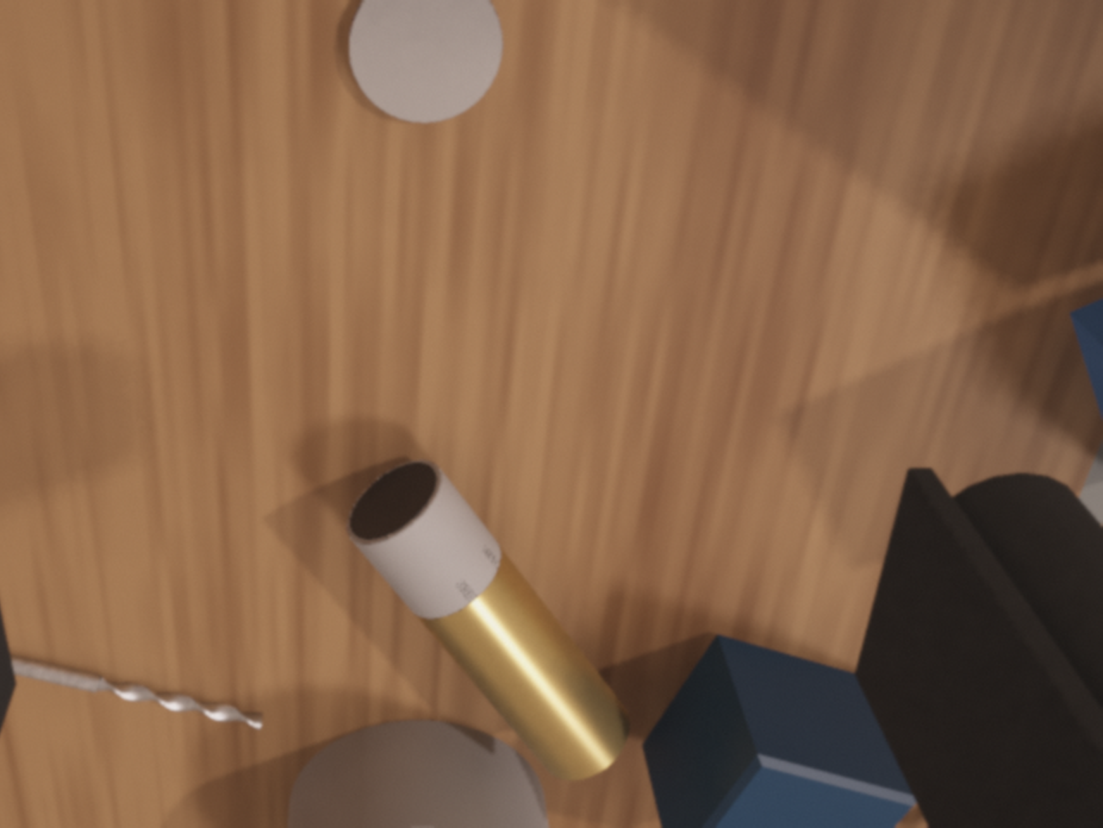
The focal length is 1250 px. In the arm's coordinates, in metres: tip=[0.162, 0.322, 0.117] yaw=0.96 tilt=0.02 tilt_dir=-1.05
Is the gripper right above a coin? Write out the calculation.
Coin: pixel (424, 56)
Spot straight below the gripper: (412, 186)
Gap right in the image ~ 0.001 m
Gap up in the image ~ 0.019 m
Image right, in the arm's axes = (cos(yaw), sin(yaw)) = (cos(0.96), sin(0.96)) = (0.574, 0.819)
Image up, in the arm's axes = (-sin(yaw), cos(yaw)) = (-0.819, 0.574)
Move = gap right * image right + gap up * image up = 0.001 * (0.574, 0.819) + 0.019 * (-0.819, 0.574) = (-0.015, 0.012) m
New position = tip + move = (0.162, 0.322) + (-0.015, 0.012) = (0.147, 0.334) m
Length of the move = sqrt((-0.015)**2 + 0.012**2) = 0.019 m
Lined up (within 0.02 m)? 0.019 < 0.02, so yes
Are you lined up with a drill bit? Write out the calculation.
Drill bit: pixel (128, 690)
Spot straight below the gripper: (412, 186)
Gap right in the image ~ -0.052 m
Gap up in the image ~ -0.099 m
Image right, in the arm's axes = (cos(yaw), sin(yaw)) = (cos(0.96), sin(0.96)) = (0.574, 0.819)
Image up, in the arm's axes = (-sin(yaw), cos(yaw)) = (-0.819, 0.574)
Move = gap right * image right + gap up * image up = -0.052 * (0.574, 0.819) + (-0.099) * (-0.819, 0.574) = (0.051, -0.099) m
New position = tip + move = (0.162, 0.322) + (0.051, -0.099) = (0.213, 0.223) m
Length of the move = sqrt(0.051**2 + (-0.099)**2) = 0.111 m
Lined up (within 0.02 m)? 0.111 >= 0.02, so no
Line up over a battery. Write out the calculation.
Battery: pixel (488, 618)
Spot straight below the gripper: (412, 186)
Gap right in the image ~ 0.013 m
Gap up in the image ~ -0.068 m
Image right, in the arm's axes = (cos(yaw), sin(yaw)) = (cos(0.96), sin(0.96)) = (0.574, 0.819)
Image up, in the arm's axes = (-sin(yaw), cos(yaw)) = (-0.819, 0.574)
Move = gap right * image right + gap up * image up = 0.013 * (0.574, 0.819) + (-0.068) * (-0.819, 0.574) = (0.063, -0.028) m
New position = tip + move = (0.162, 0.322) + (0.063, -0.028) = (0.225, 0.294) m
Length of the move = sqrt(0.063**2 + (-0.028)**2) = 0.069 m
Lined up before moving (within 0.02 m)? 0.069 >= 0.02, so no
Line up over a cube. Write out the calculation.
Cube: pixel (771, 747)
Spot straight below the gripper: (412, 186)
Gap right in the image ~ 0.059 m
Gap up in the image ~ -0.087 m
Image right, in the arm's axes = (cos(yaw), sin(yaw)) = (cos(0.96), sin(0.96)) = (0.574, 0.819)
Image up, in the arm's axes = (-sin(yaw), cos(yaw)) = (-0.819, 0.574)
Move = gap right * image right + gap up * image up = 0.059 * (0.574, 0.819) + (-0.087) * (-0.819, 0.574) = (0.105, -0.002) m
New position = tip + move = (0.162, 0.322) + (0.105, -0.002) = (0.267, 0.320) m
Length of the move = sqrt(0.105**2 + (-0.002)**2) = 0.105 m
Lined up before moving (within 0.02 m)? 0.105 >= 0.02, so no
